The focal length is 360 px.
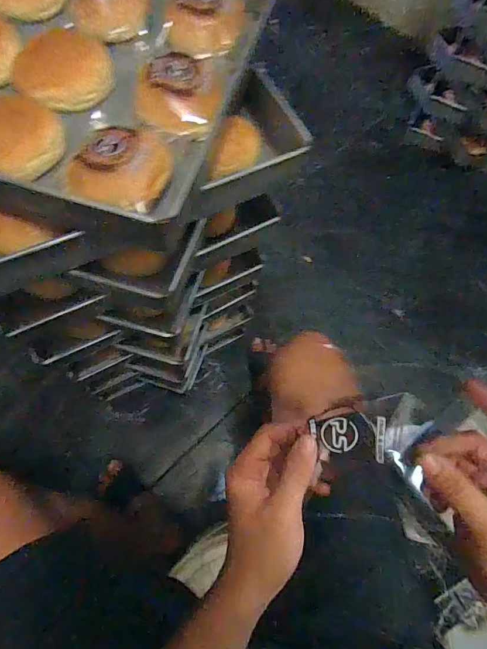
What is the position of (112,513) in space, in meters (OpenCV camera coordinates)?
(-0.300, 0.433, 0.816)

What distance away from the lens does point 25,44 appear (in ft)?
1.354

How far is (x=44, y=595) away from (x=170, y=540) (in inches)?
10.50

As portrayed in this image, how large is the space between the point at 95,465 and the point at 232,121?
29.83 inches

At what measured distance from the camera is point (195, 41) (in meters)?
0.421

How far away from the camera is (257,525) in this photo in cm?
28.4

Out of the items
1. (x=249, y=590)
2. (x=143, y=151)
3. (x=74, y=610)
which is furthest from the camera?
(x=74, y=610)

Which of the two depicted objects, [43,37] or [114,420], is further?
[114,420]

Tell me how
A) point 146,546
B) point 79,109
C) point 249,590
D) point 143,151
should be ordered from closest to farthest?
point 249,590, point 143,151, point 79,109, point 146,546

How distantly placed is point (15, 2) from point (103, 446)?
79.4 cm

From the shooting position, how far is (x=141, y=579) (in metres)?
0.797

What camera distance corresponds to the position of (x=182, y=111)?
14.68 inches

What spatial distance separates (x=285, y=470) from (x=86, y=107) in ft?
1.384

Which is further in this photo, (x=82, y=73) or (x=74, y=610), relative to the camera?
(x=74, y=610)

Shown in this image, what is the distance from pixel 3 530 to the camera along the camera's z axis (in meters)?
0.646

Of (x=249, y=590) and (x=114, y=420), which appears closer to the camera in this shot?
(x=249, y=590)

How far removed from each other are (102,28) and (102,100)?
95mm

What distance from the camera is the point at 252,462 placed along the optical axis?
0.990 ft

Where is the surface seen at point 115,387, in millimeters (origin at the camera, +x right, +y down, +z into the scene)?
(-309, 152, 857)

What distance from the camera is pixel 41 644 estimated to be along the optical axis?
2.192ft

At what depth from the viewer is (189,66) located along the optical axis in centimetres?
37.7

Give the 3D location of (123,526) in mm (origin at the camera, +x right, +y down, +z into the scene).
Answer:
(-277, 464, 821)

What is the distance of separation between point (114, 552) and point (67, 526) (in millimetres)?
124
